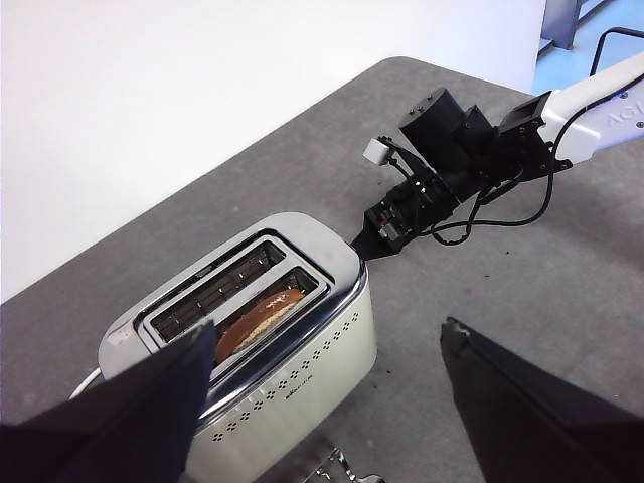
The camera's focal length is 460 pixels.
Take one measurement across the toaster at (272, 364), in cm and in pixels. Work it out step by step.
Physical span ≈ 21.7 cm
Edges: (189, 267), (321, 420)
Span in the image = sqrt((321 - 189)^2 + (420 - 267)^2) = 202 px
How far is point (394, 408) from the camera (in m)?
0.53
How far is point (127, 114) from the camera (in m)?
0.72
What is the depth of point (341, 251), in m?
0.46
